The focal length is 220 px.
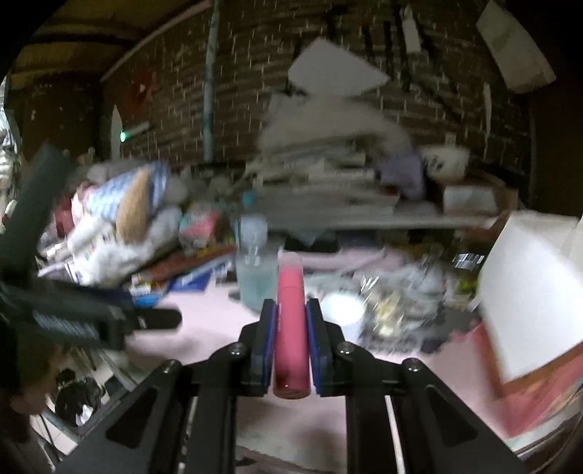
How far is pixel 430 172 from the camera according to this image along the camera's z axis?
33.6 centimetres

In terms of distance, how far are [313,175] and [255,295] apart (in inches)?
10.31

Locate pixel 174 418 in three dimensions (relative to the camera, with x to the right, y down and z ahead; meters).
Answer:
(-0.037, 0.054, 0.048)

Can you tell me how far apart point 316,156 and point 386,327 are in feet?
1.035

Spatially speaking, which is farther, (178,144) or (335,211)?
(178,144)

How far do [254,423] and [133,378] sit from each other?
12.4 cm

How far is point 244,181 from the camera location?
51.7cm

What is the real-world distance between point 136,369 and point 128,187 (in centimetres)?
26.2

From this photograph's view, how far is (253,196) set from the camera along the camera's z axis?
0.337 meters

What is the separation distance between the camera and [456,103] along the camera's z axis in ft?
1.439

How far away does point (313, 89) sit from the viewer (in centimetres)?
57.3

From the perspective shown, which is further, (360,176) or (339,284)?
(360,176)

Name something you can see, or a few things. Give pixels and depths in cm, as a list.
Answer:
- pink tube (290, 321): 10.9 cm

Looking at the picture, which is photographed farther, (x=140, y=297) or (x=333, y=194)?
(x=333, y=194)

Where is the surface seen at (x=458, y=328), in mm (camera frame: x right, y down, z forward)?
(196, 96, 195)

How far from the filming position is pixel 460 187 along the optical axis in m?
0.277

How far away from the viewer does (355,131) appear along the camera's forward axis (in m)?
0.439

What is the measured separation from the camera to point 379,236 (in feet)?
1.281
